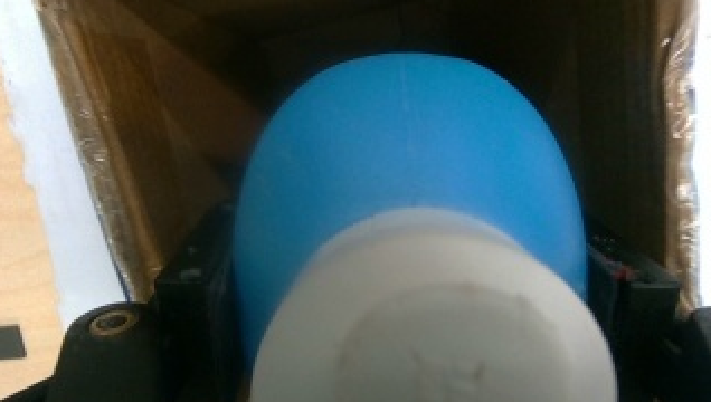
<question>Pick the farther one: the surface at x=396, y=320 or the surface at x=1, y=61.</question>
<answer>The surface at x=1, y=61.</answer>
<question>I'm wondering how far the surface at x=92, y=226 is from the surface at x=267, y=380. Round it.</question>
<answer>About 25 cm.</answer>
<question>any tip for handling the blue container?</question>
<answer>Grip it by the sides of its blue body with moderate force, and keep the cap clear of the box edges.</answer>
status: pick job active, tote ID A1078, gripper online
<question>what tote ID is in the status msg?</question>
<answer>A1078</answer>
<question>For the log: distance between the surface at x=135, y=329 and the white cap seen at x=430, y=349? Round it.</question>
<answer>About 4 cm.</answer>
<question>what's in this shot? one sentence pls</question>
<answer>A blue bottle-like container with a whitish cap sits between black gripper jaws, with an open cardboard box behind it.</answer>
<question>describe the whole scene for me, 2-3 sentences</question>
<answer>The view looks past black gripper parts into the dark interior of an open cardboard box. A rounded blue object with an off-white round cap fills the middle of the frame, close to the camera and a bit blurry. Shiny clear tape runs along the box edges, and a light wood-toned surface shows at the far left.</answer>
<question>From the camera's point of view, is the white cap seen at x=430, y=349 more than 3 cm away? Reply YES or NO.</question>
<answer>YES.</answer>
